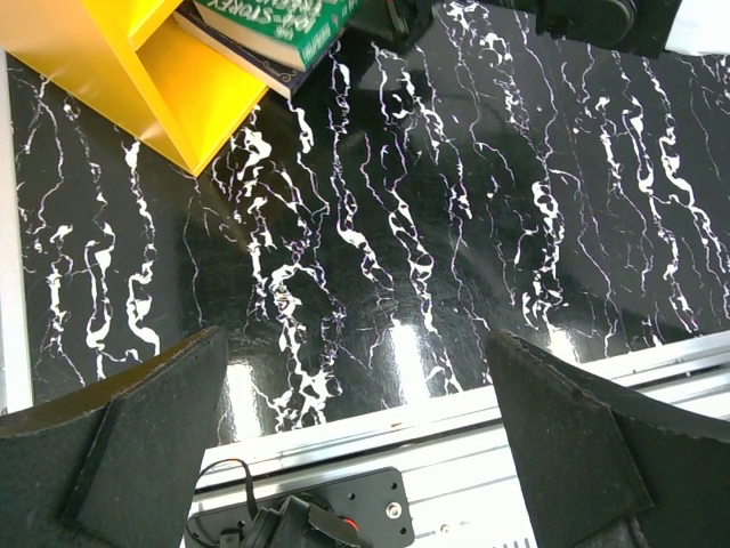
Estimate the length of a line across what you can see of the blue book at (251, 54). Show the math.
Actual span ≈ 13.8 cm
Opposite edges: (186, 31), (308, 75)
Span in pixels = √((308 − 186)² + (75 − 31)²) = 130 px
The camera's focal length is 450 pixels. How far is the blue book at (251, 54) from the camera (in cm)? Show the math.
Depth = focal length × actual span ÷ span in pixels = 450 × 13.8 ÷ 130 = 47.8 cm
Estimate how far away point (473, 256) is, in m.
0.470
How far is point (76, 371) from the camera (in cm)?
40.9
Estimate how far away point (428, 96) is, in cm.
49.8
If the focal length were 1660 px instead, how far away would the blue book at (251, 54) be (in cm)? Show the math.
Depth = focal length × actual span ÷ span in pixels = 1660 × 13.8 ÷ 130 = 176.2 cm
